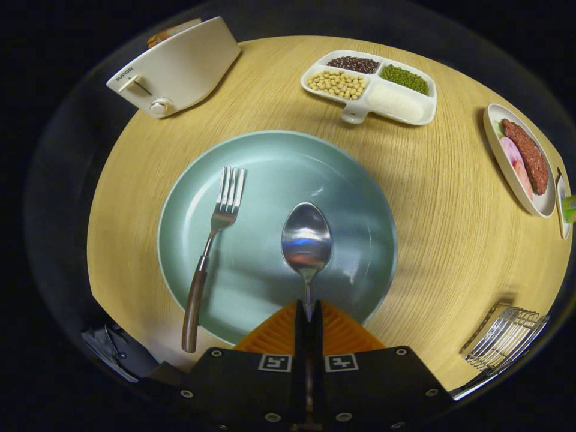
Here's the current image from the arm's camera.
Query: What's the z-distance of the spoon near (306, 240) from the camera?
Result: I'd estimate 15.2 cm.
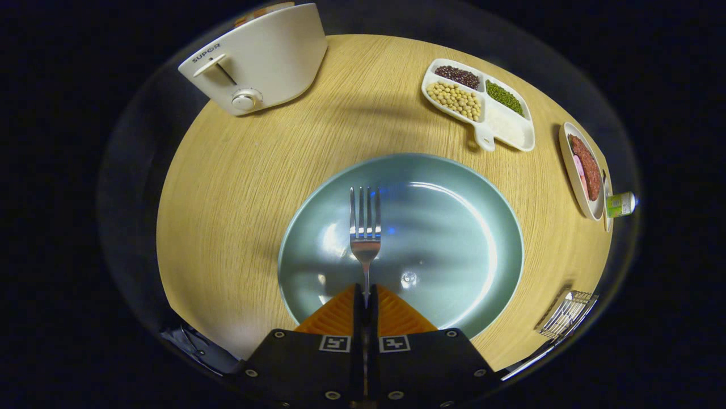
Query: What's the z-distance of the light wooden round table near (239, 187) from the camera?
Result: I'd estimate 17.4 cm.
